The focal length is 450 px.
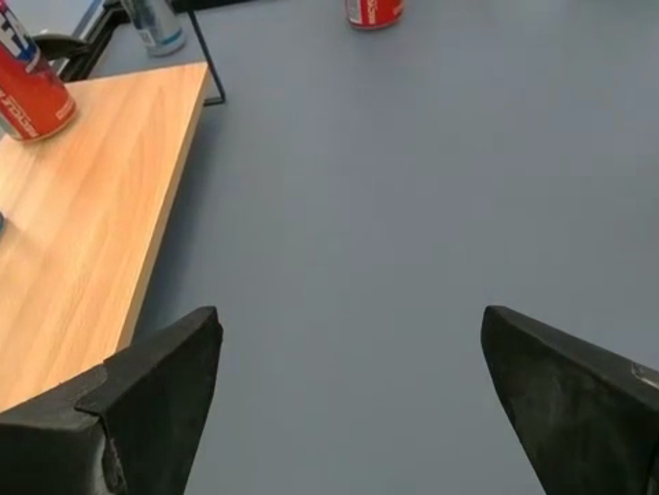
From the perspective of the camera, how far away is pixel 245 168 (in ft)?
1.34

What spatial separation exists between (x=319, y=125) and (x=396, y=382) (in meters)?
0.26

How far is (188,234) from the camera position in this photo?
0.36 m

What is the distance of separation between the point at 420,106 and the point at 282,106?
0.459 ft

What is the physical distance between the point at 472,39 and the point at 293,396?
0.42m

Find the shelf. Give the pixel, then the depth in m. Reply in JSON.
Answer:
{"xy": [58, 235], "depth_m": 0.316}

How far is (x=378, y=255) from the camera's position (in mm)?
326

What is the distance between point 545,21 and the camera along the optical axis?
1.582ft

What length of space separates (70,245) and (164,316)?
8.3cm

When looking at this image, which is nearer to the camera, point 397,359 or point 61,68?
point 397,359

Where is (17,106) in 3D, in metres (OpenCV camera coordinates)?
(-0.268, -0.121, 0.368)

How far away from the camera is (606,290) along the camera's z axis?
0.934 feet

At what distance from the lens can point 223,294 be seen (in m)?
0.32

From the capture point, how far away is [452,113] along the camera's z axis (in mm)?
412

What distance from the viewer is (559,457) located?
8.1cm

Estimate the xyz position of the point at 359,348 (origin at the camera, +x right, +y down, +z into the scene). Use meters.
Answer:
(0.018, 0.064, 0.282)

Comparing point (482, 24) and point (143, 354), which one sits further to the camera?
point (482, 24)

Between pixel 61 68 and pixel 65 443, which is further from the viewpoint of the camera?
pixel 61 68
